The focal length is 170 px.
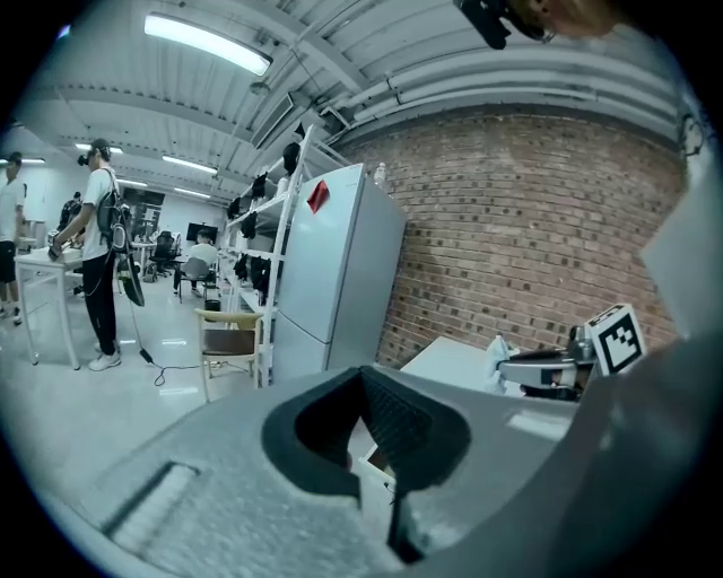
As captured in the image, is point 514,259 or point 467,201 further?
point 467,201

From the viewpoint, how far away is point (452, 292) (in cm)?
96.8

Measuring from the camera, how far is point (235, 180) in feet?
10.144

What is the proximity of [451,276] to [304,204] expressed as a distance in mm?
975

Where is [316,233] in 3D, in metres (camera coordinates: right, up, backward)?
(-0.226, 0.268, -0.818)

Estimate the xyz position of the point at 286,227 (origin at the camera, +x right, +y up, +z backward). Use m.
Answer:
(-0.523, 0.410, -1.089)

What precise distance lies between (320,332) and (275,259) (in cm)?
57.1

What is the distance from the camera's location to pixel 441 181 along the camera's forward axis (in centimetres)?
101.4

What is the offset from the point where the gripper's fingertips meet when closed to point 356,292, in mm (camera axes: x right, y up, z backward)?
(-36, 21, -746)

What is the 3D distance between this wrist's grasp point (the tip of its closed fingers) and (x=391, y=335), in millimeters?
1158

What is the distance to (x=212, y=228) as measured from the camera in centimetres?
362.7

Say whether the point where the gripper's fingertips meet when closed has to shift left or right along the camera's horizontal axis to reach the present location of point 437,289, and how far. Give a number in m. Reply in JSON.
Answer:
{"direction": "right", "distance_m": 0.471}

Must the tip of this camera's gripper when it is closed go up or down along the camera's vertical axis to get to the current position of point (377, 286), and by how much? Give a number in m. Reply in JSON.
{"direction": "up", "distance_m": 0.056}

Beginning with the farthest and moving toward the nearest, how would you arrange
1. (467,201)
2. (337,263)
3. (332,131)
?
1. (332,131)
2. (467,201)
3. (337,263)

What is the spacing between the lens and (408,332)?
112.9 cm

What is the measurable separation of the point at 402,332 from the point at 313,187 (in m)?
1.085

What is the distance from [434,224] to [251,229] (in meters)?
1.550

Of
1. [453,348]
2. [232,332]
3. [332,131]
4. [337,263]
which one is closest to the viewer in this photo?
[337,263]

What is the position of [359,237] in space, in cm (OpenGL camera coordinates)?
(-1.0, 22.9, -77.7)

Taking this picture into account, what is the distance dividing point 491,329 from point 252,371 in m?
1.765

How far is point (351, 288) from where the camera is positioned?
0.818m

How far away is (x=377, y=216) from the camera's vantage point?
0.847 m

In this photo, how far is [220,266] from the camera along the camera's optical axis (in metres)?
2.371

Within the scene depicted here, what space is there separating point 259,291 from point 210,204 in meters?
4.646

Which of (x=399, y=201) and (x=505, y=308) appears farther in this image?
(x=399, y=201)

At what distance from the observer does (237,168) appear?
9.485ft

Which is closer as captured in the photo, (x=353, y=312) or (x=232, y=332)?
(x=353, y=312)
